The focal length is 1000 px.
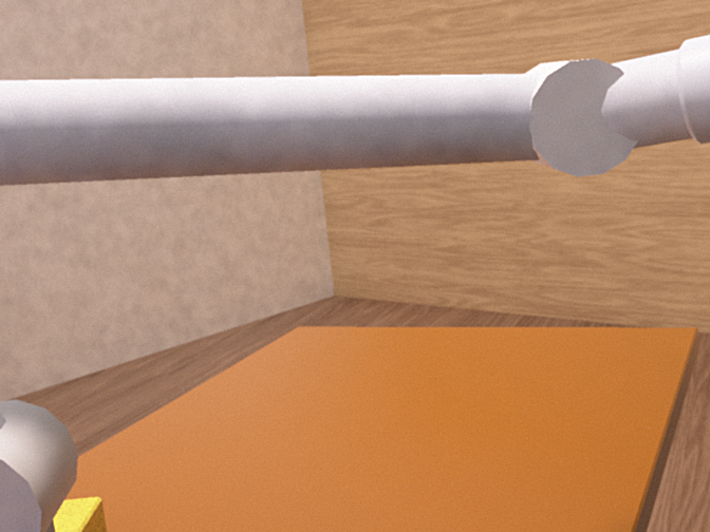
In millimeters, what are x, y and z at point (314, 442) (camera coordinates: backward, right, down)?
(-939, -38, 165)

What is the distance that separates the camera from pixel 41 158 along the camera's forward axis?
475 millimetres

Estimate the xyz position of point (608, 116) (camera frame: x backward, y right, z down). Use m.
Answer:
(-0.554, 0.141, -0.083)

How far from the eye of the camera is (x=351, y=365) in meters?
1.178

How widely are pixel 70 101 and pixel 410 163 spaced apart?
0.594 ft

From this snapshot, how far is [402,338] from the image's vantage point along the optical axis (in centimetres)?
127.6

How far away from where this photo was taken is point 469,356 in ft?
3.819

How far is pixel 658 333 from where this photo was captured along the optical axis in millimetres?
1175

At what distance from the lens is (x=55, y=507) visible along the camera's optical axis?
1.558 feet

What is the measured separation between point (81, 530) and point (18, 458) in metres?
0.285

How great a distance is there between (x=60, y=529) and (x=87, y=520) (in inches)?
0.80

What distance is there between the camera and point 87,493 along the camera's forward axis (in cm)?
87.7

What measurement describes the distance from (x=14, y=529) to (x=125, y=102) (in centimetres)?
20.2

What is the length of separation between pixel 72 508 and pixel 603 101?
48.5cm

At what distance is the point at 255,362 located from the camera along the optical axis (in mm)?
1237

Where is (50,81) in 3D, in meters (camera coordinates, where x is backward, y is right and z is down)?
(-0.486, -0.146, -0.088)

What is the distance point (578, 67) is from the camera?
21.65 inches
